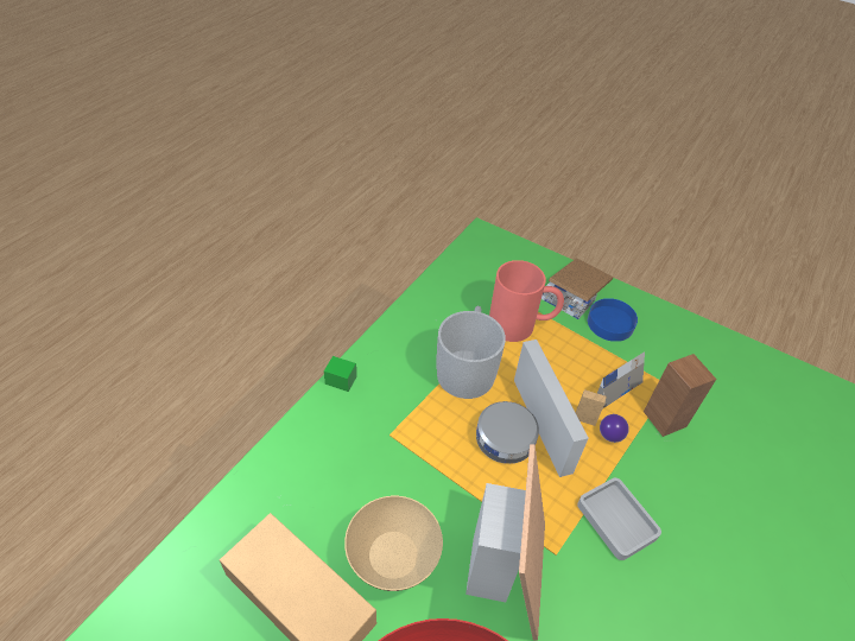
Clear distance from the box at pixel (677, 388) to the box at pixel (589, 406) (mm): 74
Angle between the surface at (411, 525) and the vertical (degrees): 41
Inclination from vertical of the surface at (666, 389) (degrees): 0
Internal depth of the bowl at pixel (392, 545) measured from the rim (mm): 41
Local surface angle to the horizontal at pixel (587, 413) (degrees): 90
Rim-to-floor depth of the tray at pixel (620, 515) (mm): 11
